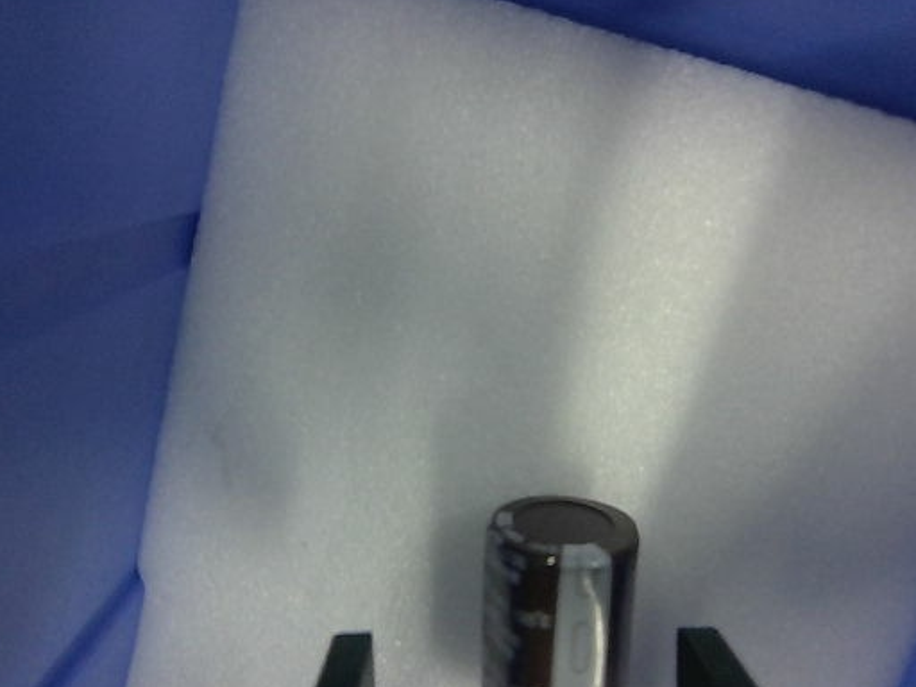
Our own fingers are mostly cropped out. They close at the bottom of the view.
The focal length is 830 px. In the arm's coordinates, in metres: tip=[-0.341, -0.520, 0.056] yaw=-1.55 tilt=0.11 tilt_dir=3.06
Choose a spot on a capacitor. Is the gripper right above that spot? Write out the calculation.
Capacitor: at (559, 553)
Going straight down, the gripper lands at: (521, 638)
Gap right in the picture ≈ 0.008 m
Gap up in the picture ≈ 0.019 m
Picture right, in the arm's axes = (cos(yaw), sin(yaw)) = (cos(-1.55), sin(-1.55)) = (0.021, -1.000)
Picture up, in the arm's axes = (-sin(yaw), cos(yaw)) = (1.000, 0.021)
Move = gap right * picture right + gap up * picture up = 0.008 * (0.021, -1.000) + 0.019 * (1.000, 0.021) = (0.019, -0.008) m
New position = tip + move = (-0.341, -0.520) + (0.019, -0.008) = (-0.322, -0.528) m
Length of the move = sqrt(0.019^2 + (-0.008)^2) = 0.021 m
Lined up (within 0.02 m)? 0.021 >= 0.02, so no
